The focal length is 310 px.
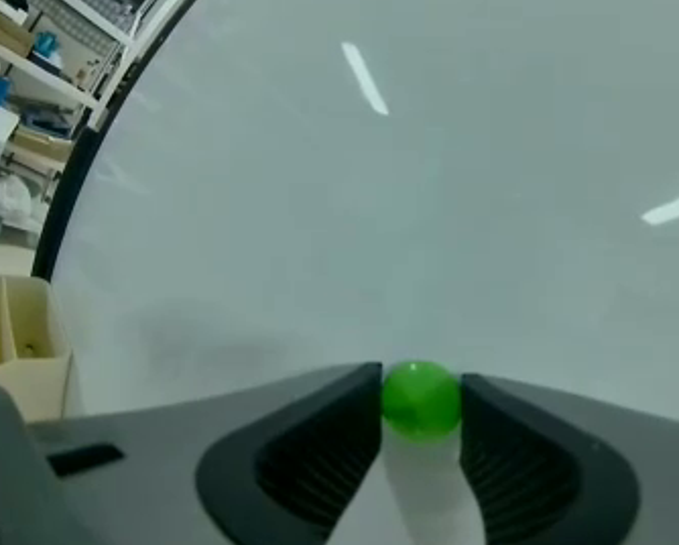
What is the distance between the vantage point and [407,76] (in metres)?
0.137

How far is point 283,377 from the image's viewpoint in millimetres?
156

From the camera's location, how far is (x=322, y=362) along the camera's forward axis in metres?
0.147

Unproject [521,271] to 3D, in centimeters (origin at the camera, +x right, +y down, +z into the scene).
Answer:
(7.1, 0.2, 10.9)

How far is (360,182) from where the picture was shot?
14.4cm

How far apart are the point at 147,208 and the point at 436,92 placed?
22.1 cm

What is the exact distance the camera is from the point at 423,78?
133 mm

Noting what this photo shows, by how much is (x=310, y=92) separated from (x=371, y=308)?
12.7cm

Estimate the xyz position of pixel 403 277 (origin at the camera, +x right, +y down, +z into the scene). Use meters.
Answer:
(0.027, 0.003, 0.131)

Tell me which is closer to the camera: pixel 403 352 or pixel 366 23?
pixel 403 352

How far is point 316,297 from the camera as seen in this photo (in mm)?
151

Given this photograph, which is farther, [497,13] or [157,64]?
[157,64]

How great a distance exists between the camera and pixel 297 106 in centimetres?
16.7

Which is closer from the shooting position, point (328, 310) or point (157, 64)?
point (328, 310)

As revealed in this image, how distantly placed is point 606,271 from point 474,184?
67mm

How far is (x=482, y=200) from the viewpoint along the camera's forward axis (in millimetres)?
117

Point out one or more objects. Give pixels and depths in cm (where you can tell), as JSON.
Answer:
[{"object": "magnet", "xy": [421, 397]}, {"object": "whiteboard", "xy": [590, 64], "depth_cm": 9.3}]

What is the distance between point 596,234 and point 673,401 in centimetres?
7.9
